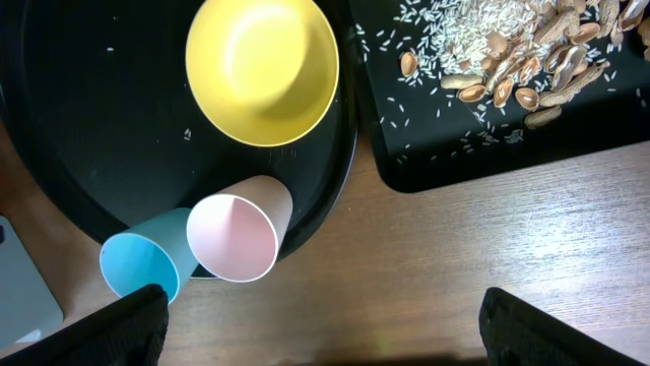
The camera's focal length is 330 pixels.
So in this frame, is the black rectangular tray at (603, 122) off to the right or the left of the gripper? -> Right.
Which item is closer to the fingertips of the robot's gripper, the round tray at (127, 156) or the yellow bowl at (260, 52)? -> The yellow bowl.
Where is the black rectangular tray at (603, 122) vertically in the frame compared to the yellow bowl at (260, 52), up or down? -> Down.
